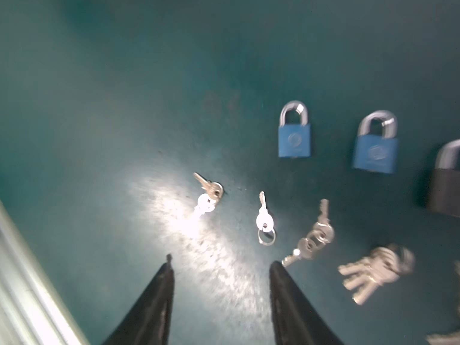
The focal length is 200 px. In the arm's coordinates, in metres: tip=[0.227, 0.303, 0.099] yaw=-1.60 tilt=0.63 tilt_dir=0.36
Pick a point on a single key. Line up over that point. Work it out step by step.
Single key: pixel (263, 216)
Going straight down, the gripper lands at: (245, 231)
Gap right in the picture ~ 0.016 m
Gap up in the picture ~ 0.012 m
Picture right, in the arm's axes = (cos(yaw), sin(yaw)) = (cos(-1.60), sin(-1.60)) = (-0.029, -1.000)
Picture up, in the arm's axes = (-sin(yaw), cos(yaw)) = (1.000, -0.029)
Move = gap right * picture right + gap up * picture up = 0.016 * (-0.029, -1.000) + 0.012 * (1.000, -0.029) = (0.012, -0.016) m
New position = tip + move = (0.227, 0.303) + (0.012, -0.016) = (0.239, 0.287) m
Distance to move = sqrt(0.012**2 + (-0.016)**2) = 0.02000 m
Lined up to begin with (within 0.02 m)? 0.02000 >= 0.02, so no
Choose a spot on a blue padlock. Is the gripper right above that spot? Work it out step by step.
Blue padlock: pixel (294, 141)
Going straight down, the gripper lands at: (245, 231)
Gap right in the picture ~ 0.041 m
Gap up in the picture ~ 0.070 m
Picture right, in the arm's axes = (cos(yaw), sin(yaw)) = (cos(-1.60), sin(-1.60)) = (-0.029, -1.000)
Picture up, in the arm's axes = (-sin(yaw), cos(yaw)) = (1.000, -0.029)
Move = gap right * picture right + gap up * picture up = 0.041 * (-0.029, -1.000) + 0.070 * (1.000, -0.029) = (0.069, -0.043) m
New position = tip + move = (0.227, 0.303) + (0.069, -0.043) = (0.296, 0.260) m
Distance to move = sqrt(0.069**2 + (-0.043)**2) = 0.081 m
Lined up (within 0.02 m)? 0.081 >= 0.02, so no
